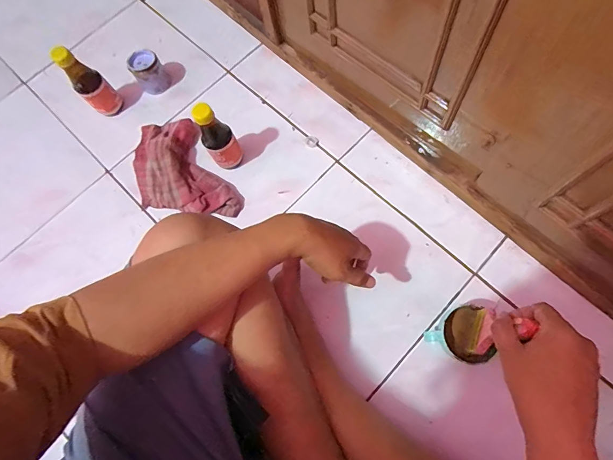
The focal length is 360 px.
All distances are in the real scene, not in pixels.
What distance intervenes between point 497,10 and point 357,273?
0.31 meters

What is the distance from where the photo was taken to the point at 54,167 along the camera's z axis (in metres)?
0.96

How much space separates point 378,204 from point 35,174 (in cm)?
89.9

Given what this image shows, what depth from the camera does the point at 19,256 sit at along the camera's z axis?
2.244 ft

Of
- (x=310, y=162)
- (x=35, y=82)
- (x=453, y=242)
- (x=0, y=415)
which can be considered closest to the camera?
(x=0, y=415)

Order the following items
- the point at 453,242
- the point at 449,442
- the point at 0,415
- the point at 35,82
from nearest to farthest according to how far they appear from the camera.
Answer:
the point at 0,415 → the point at 449,442 → the point at 453,242 → the point at 35,82

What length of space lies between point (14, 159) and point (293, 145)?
72.9 centimetres

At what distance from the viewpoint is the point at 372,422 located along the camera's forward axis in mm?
454

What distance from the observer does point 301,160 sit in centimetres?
65.6

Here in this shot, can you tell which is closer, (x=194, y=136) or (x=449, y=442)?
(x=449, y=442)

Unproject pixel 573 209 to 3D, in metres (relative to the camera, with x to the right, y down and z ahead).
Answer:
(0.333, -0.025, 0.431)

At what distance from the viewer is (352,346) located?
0.55 m

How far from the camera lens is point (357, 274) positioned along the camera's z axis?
442 mm

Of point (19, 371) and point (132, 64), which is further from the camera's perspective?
point (132, 64)

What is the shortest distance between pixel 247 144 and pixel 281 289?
0.31m

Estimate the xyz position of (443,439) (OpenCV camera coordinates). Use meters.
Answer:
(0.193, 0.293, 0.495)

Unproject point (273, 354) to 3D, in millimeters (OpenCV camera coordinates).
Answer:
(-37, 144, 421)

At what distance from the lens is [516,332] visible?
353mm

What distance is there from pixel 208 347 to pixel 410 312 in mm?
315

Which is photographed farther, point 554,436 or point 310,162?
point 310,162

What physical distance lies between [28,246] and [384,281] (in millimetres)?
638

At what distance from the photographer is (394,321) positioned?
1.827ft

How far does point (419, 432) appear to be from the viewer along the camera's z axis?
50.3cm
